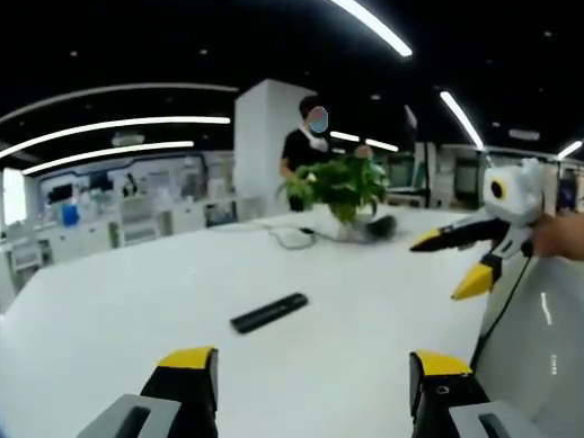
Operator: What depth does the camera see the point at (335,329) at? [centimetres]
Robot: Depth: 33.4 centimetres.
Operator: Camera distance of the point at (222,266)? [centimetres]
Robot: Its depth is about 63.6 centimetres.
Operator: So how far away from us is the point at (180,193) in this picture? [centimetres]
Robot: I'd say 362.1 centimetres.
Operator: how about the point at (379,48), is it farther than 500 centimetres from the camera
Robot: No.
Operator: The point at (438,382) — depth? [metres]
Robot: I'd estimate 0.064 metres.
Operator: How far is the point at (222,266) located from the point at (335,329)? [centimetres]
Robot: It comes to 39.9 centimetres.
